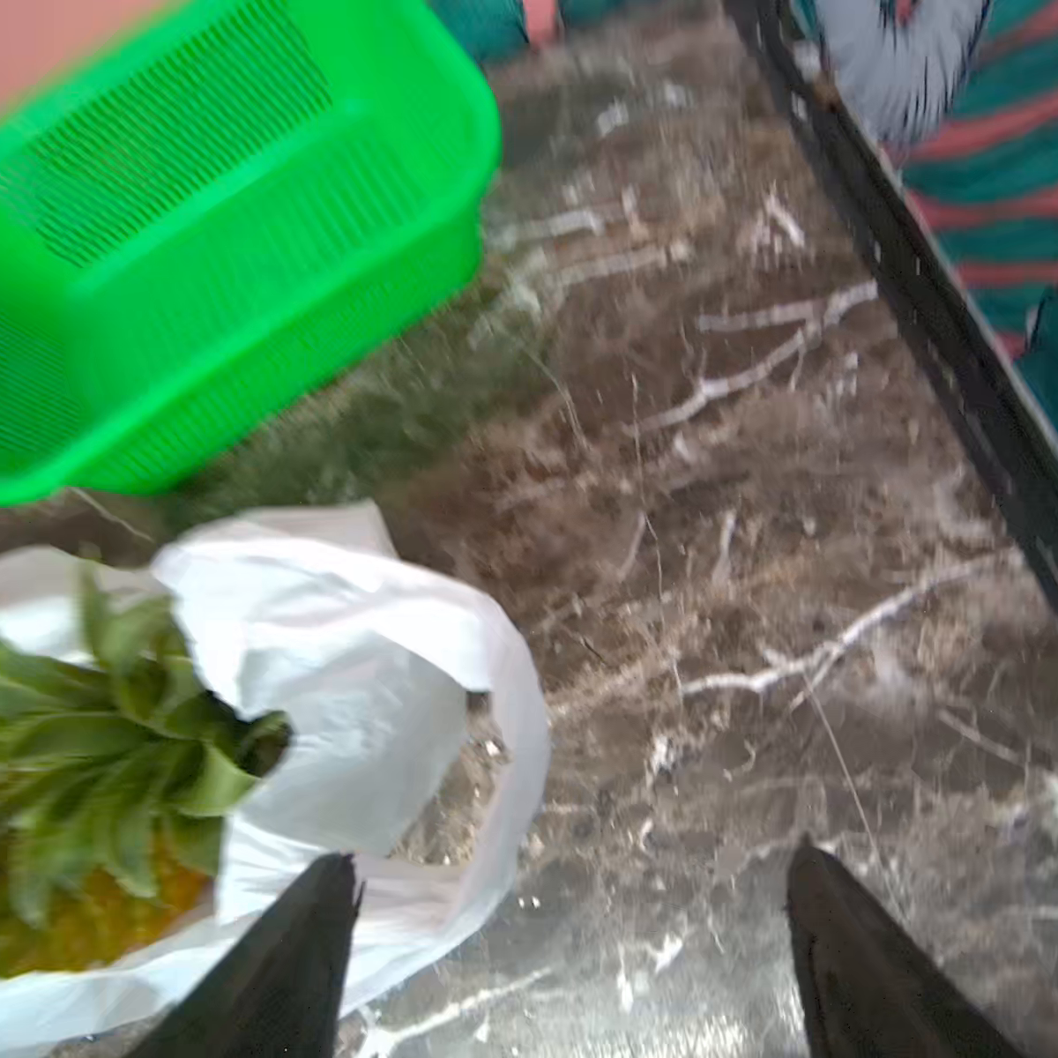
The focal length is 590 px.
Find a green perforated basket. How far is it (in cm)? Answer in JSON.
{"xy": [211, 218], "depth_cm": 48.0}
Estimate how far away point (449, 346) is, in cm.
42.3
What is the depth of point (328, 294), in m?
0.330
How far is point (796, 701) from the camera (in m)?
0.332
